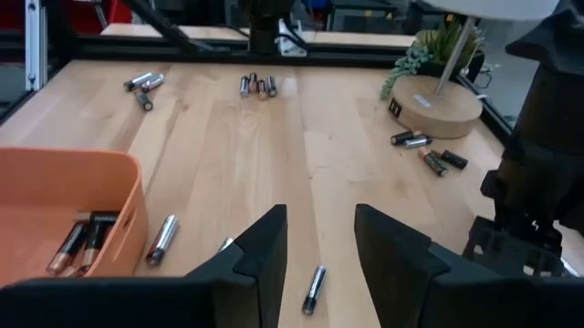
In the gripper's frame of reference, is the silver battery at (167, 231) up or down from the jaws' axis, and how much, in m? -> The up/down move of the end effector in its own frame that lines it up with the silver battery at (167, 231) is 0.109 m down.
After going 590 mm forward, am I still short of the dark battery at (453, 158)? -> No
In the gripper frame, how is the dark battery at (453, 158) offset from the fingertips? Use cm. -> In the end effector's own frame, reaching the dark battery at (453, 158) takes a move of 20.0 cm right, 7.5 cm down and 27.6 cm forward.
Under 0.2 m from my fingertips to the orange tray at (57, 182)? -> No
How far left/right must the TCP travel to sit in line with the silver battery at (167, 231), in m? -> The left-right offset of the silver battery at (167, 231) with respect to the end effector is 0.137 m left.
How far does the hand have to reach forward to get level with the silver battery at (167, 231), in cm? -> The forward offset of the silver battery at (167, 231) from the gripper's fingertips along the approach axis is 15.5 cm.
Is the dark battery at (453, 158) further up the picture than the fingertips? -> Yes.
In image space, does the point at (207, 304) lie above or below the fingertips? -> In the shot, the point at (207, 304) is below the fingertips.
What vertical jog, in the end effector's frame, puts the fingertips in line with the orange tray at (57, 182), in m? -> The gripper's vertical error to the orange tray at (57, 182), expressed in its own frame, is 0.063 m down.
